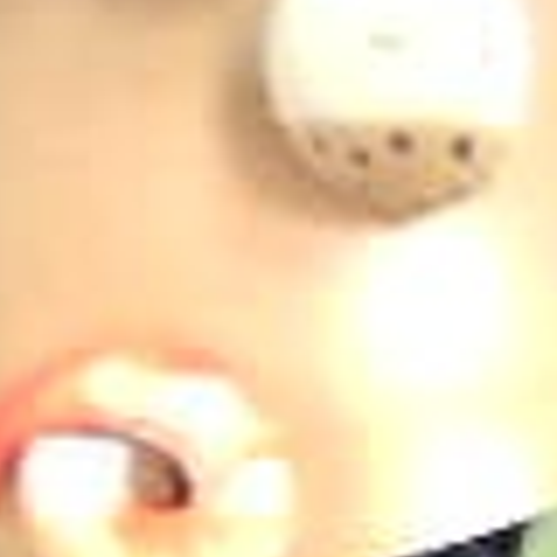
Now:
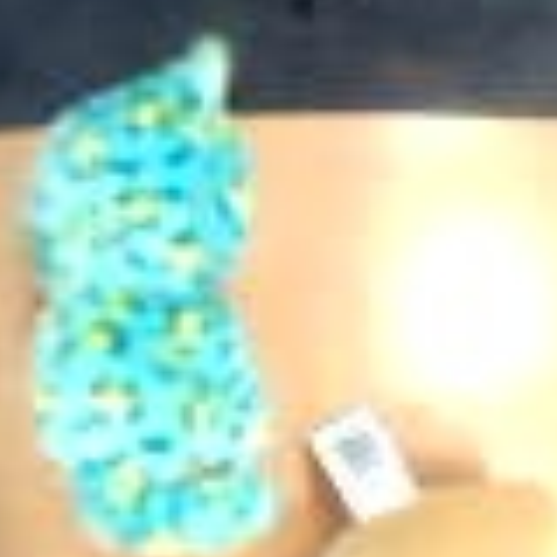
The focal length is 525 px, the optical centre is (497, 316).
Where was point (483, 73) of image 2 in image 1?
hidden
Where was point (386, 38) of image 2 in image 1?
out of view
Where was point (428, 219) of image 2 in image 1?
out of view
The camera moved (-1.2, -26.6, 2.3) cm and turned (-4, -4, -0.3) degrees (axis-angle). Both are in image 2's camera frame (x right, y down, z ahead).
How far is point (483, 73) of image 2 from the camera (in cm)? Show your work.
Match in image 1: hidden, so can't triangulate
Estimated depth ≈ 103.8 cm
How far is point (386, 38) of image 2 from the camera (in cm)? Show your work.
Match in image 1: out of view, so can't triangulate
Estimated depth ≈ 95.4 cm
